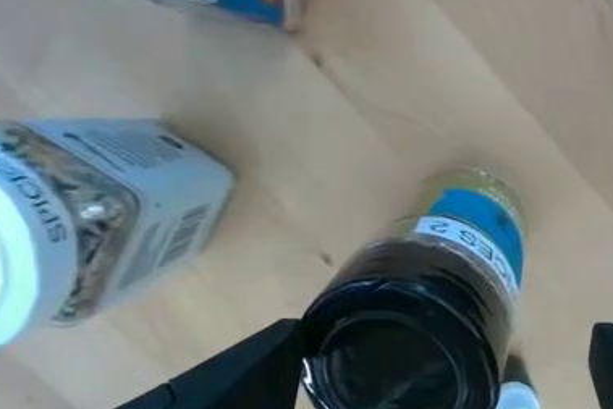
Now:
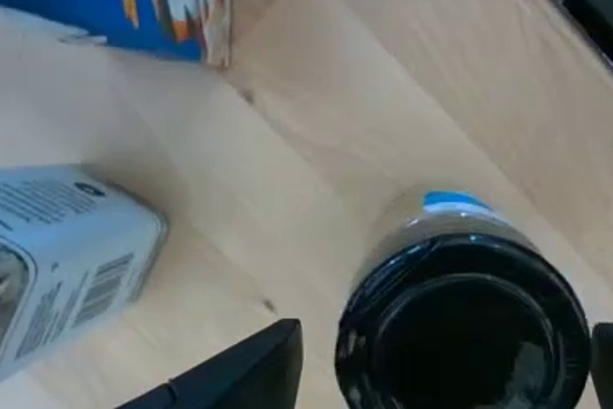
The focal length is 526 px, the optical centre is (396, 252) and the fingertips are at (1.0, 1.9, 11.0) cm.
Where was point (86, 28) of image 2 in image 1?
out of view
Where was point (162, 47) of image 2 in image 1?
[253, 9]
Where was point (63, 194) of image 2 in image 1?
[152, 145]
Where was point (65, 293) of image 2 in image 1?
[160, 233]
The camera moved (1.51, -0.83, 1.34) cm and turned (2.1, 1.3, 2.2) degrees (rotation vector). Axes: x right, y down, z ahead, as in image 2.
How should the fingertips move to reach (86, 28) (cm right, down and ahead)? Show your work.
Match in image 1: out of view, so can't triangulate
Depth ~ 10.4 cm
Right of the camera = (x - centre x) * depth / focal length = (86 - 396) * 10.4 / 526 = -6.1 cm
Down from the camera = (y - centre y) * depth / focal length = (28 - 252) * 10.4 / 526 = -4.4 cm
Offset = (right, down, depth) - fingertips = (-6.1, -4.4, 10.4) - (1.0, 1.9, 11.0) = (-7.1, -6.3, -0.6) cm
Between the fingers? no
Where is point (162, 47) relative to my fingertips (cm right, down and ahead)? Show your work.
Match in image 1: (253, 9)
Lens distortion: small
Corrected for the turn = (253, 9) rotated by (-2.1, -1.3, -2.2) degrees = (234, 36)
Parallax in x = 234 - 162 = 72 px
Pixels from centre = 234 - 396 = -162 px
Depth = (focal length * move right - pixels from centre * move ahead) / parallax = (526 * 1.51 - (-162) * 1.34) / 72 = (794.26 - (-217.08)) / 72 = 1011.34 / 72 = 14.0 cm
Right of the camera = (x - centre x) * depth / focal length = (162 - 396) * 14.0 / 526 = -6.2 cm
Down from the camera = (y - centre y) * depth / focal length = (47 - 252) * 14.0 / 526 = -5.5 cm
Offset = (right, down, depth) - fingertips = (-6.2, -5.5, 14.0) - (1.0, 1.9, 11.0) = (-7.2, -7.4, 3.0) cm
Between the fingers? no
